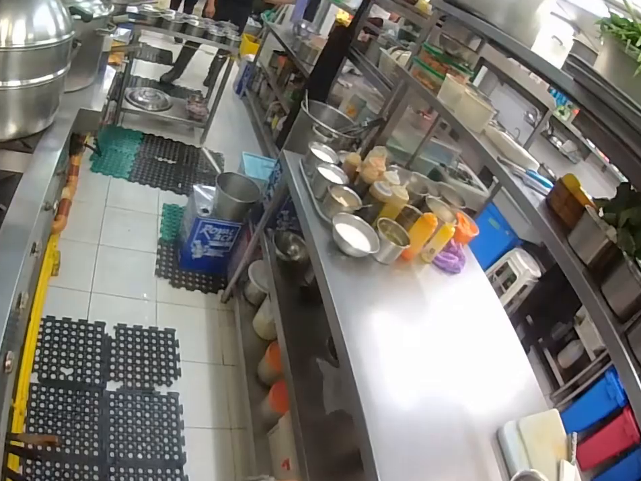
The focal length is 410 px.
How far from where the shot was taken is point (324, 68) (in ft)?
5.810

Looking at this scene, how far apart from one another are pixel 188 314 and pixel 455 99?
4.458ft

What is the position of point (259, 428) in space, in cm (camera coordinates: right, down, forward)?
(-18.4, 65.4, 132.2)

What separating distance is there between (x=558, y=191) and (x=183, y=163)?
7.239 ft

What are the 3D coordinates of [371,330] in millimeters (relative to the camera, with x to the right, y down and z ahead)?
(132, 221, 1007)

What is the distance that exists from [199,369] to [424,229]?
1020 millimetres

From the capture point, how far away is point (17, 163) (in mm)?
920

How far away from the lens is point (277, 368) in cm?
132.1

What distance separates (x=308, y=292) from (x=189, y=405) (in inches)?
24.31

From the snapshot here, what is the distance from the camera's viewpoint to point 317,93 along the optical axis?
1842 mm

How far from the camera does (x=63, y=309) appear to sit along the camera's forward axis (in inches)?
55.71

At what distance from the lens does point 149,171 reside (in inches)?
88.97

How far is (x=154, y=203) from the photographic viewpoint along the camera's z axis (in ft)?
6.855

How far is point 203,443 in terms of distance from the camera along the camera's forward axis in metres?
1.332

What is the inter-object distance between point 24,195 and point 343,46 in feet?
4.745

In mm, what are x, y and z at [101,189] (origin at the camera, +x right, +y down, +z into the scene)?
(-1149, -279, 1962)

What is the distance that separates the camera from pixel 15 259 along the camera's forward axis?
2.210 feet
